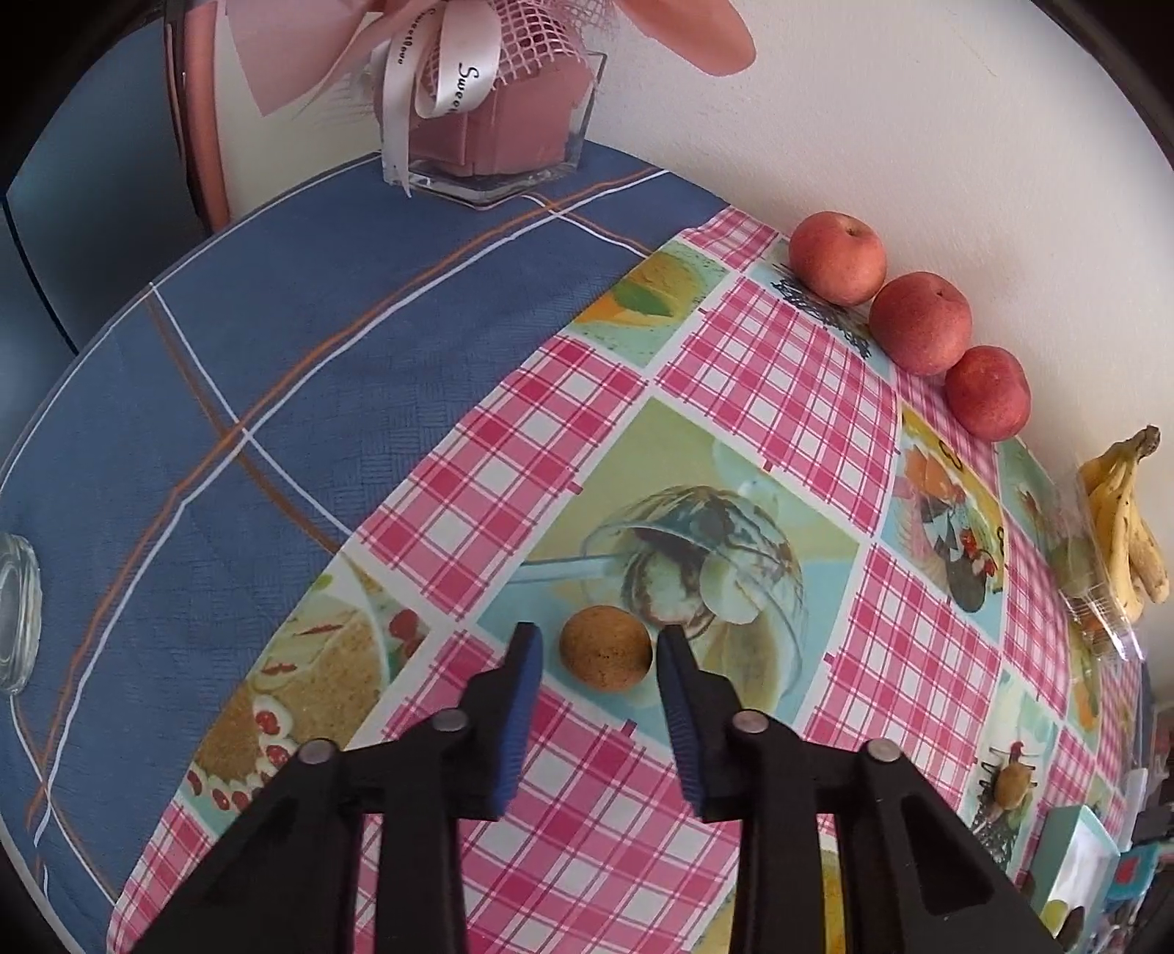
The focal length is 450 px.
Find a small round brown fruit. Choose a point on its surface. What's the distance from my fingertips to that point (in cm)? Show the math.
Where the fingertips would meet: pixel (593, 634), depth ≈ 13.1 cm
Small round brown fruit: pixel (605, 647), depth ≈ 12.0 cm
Ahead = object depth - fingertip depth = 12.0 - 13.1 = -1.1 cm
Right of the fingertips ≈ 0.3 cm
Down from the fingertips ≈ 0.1 cm
Distance = √(ahead² + right² + down²) = √((-1.1)² + 0.3² + 0.1²) = 1.1 cm
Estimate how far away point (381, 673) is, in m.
0.120
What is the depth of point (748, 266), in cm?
24.9
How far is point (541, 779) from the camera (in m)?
0.117
